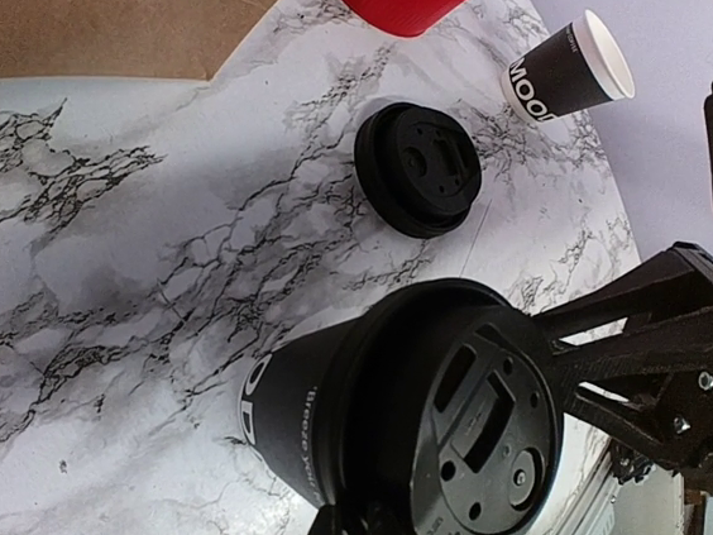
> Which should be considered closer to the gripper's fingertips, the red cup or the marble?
The marble.
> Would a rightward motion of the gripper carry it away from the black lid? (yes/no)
No.
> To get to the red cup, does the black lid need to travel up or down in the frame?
Up.
